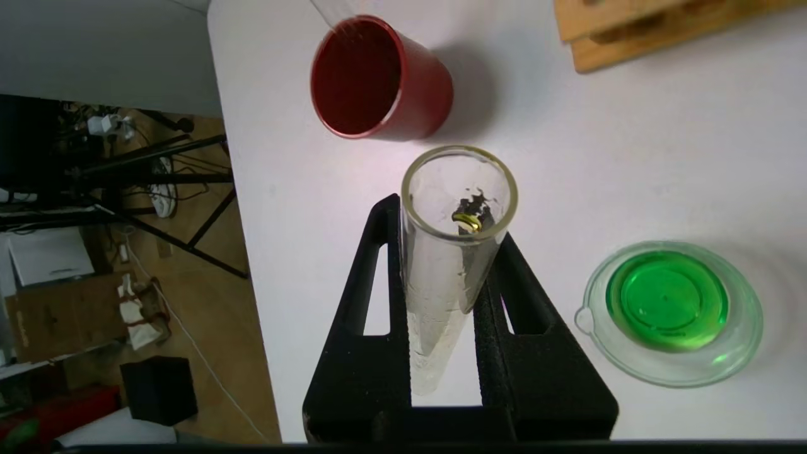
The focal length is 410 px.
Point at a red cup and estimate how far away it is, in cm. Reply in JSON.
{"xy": [382, 89], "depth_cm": 35.3}
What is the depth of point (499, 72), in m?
0.32
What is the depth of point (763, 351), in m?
0.25
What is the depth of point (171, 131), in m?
1.86
